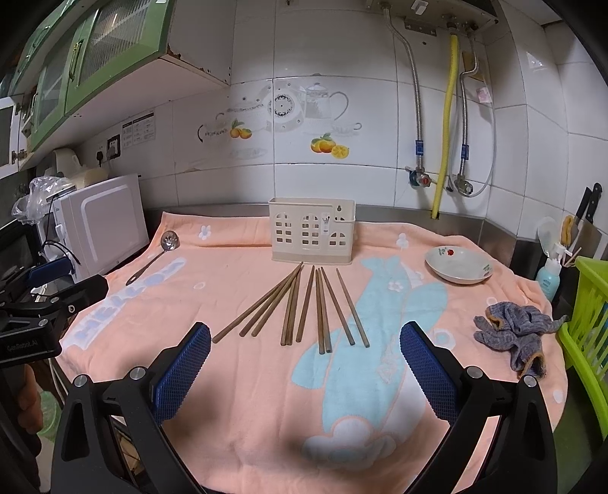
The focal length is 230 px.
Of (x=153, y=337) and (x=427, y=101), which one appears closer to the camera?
(x=153, y=337)

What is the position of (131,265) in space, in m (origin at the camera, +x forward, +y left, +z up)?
(0.528, 0.481, -0.018)

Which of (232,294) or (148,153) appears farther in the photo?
(148,153)

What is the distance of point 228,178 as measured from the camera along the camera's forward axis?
2.027ft

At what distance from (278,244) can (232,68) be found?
0.52 m

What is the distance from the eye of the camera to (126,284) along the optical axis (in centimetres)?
44.6

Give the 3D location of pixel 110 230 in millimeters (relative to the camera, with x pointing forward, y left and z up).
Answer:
(475, 528, 78)

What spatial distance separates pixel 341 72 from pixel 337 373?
25.84 inches

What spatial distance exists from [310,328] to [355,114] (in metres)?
0.52

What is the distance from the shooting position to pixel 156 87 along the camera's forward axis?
370 millimetres

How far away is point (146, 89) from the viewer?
0.35m

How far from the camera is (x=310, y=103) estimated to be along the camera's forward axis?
0.51 metres

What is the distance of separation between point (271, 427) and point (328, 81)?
0.70 meters

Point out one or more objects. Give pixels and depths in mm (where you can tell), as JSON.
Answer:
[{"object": "grey rag", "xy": [513, 334]}, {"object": "peach towel", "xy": [266, 399], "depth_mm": 233}, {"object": "shallow bowl", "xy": [458, 266], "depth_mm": 499}, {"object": "cream utensil holder", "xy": [312, 236], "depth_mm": 518}, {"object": "wooden chopsticks", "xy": [304, 308], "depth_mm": 392}]

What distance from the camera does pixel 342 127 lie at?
52.6 cm

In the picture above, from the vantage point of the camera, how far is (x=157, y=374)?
64mm

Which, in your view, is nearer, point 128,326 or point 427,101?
point 128,326

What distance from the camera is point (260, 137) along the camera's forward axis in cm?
56.1
